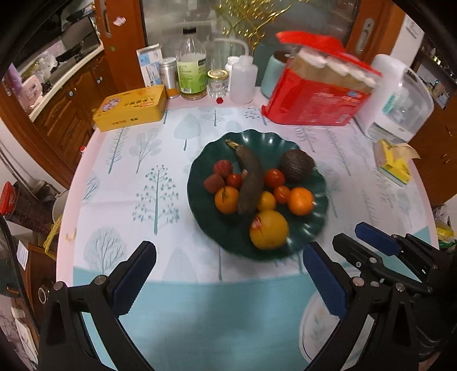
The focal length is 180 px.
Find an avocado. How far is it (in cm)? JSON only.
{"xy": [297, 167], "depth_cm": 26.8}
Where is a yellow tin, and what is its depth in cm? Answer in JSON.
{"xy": [131, 108], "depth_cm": 32.4}
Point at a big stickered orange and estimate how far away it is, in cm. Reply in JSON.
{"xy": [268, 229], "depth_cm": 22.1}
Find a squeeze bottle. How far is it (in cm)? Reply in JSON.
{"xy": [243, 80], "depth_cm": 35.1}
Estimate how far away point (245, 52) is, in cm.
30.0
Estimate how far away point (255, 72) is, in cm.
34.1
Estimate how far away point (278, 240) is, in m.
0.226
